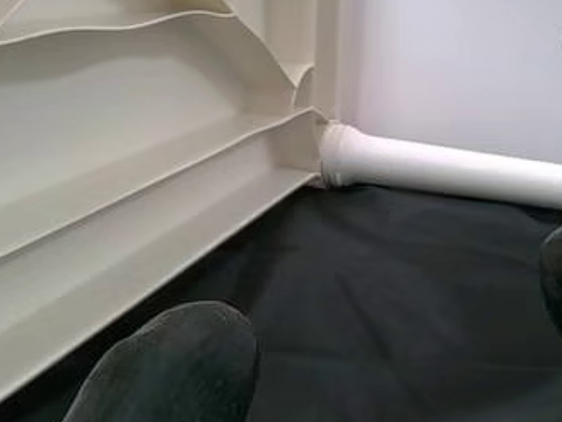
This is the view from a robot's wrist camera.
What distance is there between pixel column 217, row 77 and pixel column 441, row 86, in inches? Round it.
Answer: 9
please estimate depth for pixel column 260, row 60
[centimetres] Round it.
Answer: 40
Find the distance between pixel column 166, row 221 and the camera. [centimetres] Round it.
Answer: 35
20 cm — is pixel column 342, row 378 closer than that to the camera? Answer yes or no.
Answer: No.
